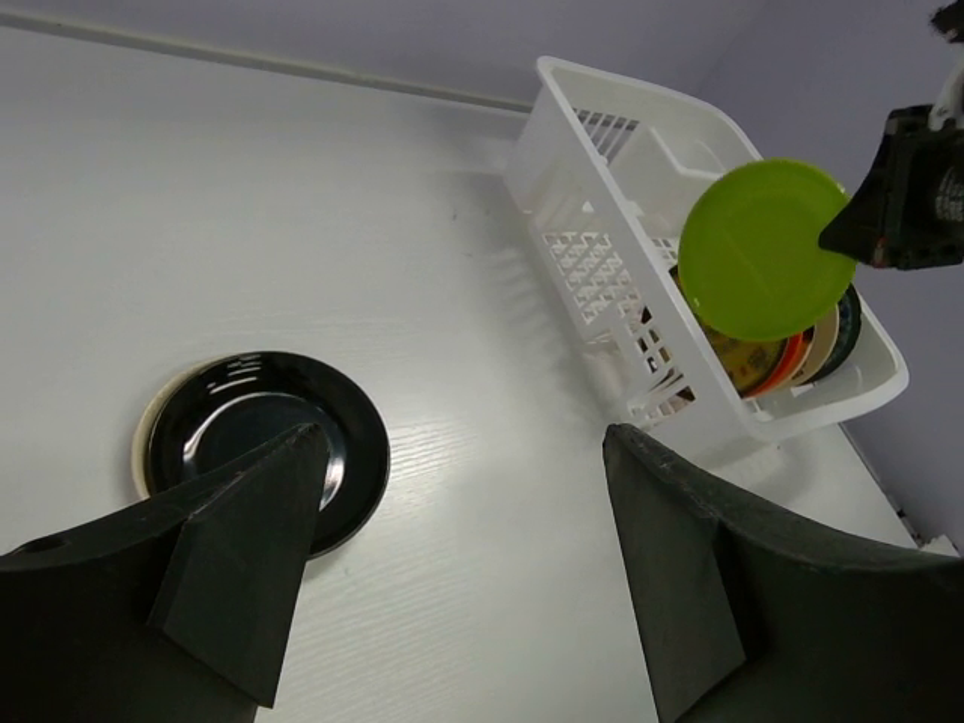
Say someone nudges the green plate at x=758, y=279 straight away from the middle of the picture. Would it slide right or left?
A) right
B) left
A)

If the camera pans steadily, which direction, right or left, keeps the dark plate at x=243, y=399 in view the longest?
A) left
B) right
A)

